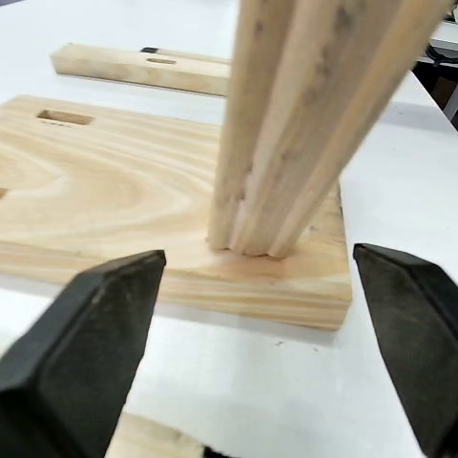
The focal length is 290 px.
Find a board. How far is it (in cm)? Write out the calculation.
Position in the image: (175, 72)
Edge pixels: (138, 83), (142, 53)
Span in the image = √((142 − 138)² + (83 − 53)²) = 30 px
True span ≈ 3.5 cm
Distance = focal length × true span ÷ span in the image = 290 × 3.5 ÷ 30 = 33.8 cm
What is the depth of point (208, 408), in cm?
11.7
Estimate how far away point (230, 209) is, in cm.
11.4
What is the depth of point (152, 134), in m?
0.207
